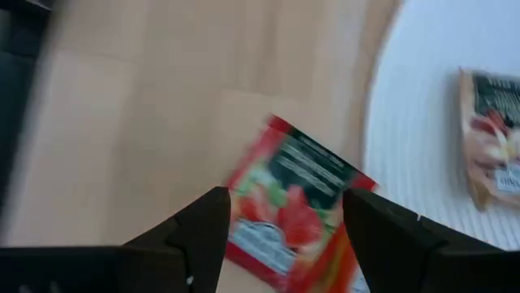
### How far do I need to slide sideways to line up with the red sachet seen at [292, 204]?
5mm right.

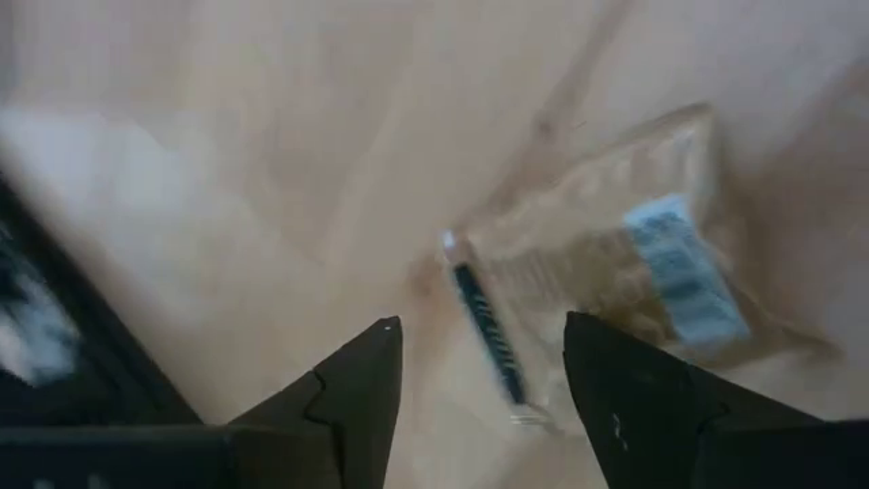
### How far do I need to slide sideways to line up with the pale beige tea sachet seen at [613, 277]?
34mm right.

